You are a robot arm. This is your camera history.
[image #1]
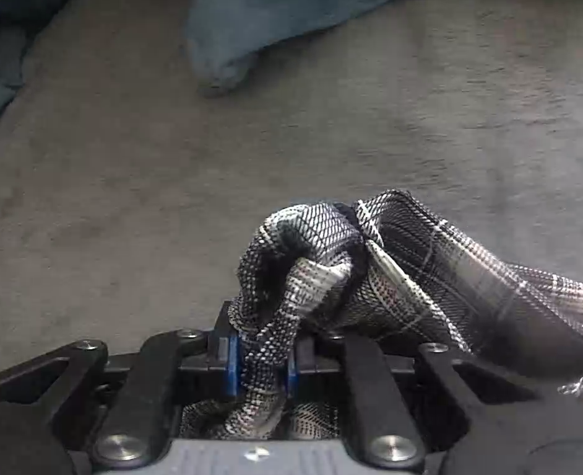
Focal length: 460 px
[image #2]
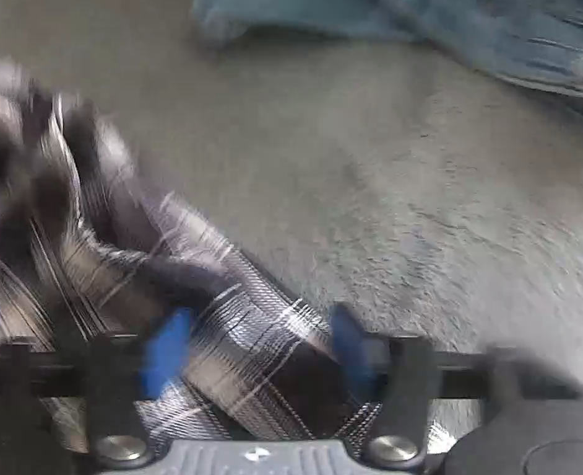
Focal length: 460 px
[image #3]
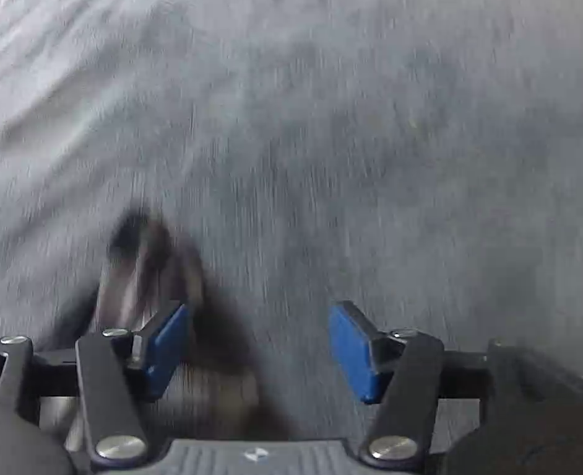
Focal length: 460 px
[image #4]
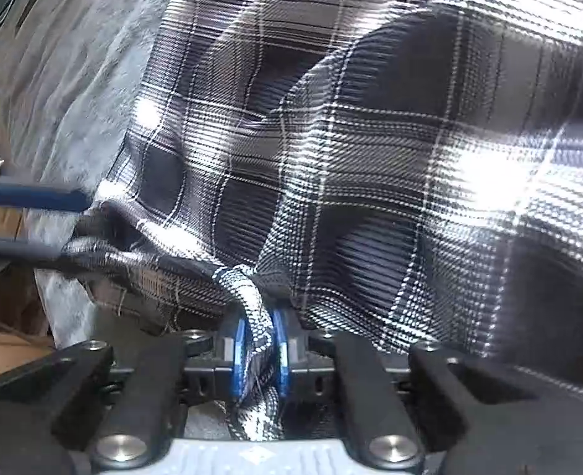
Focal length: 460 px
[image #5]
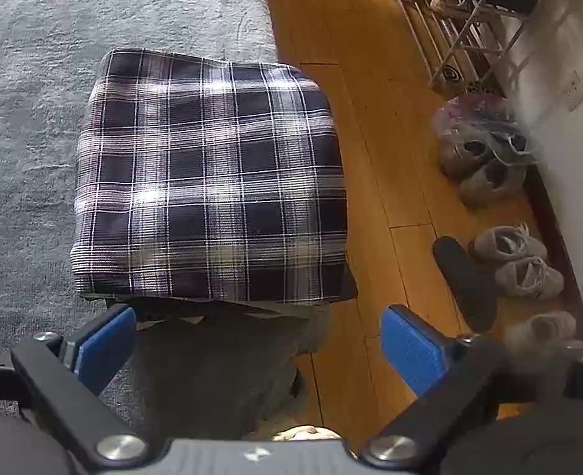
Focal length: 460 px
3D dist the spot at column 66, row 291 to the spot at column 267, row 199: 24.6cm
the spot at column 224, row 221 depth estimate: 39.9cm
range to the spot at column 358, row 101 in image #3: 24.9cm
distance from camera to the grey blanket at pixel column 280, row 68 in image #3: 27.2cm
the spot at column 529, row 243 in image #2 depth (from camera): 19.0cm
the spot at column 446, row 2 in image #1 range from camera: 23.2cm
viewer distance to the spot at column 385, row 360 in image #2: 8.8cm
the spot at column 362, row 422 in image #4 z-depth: 6.8cm
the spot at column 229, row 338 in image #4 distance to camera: 10.4cm
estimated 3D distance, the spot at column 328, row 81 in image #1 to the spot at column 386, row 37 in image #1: 4.3cm
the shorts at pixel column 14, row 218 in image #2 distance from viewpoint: 15.1cm
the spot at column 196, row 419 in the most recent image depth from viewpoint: 46.0cm
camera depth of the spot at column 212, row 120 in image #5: 42.0cm
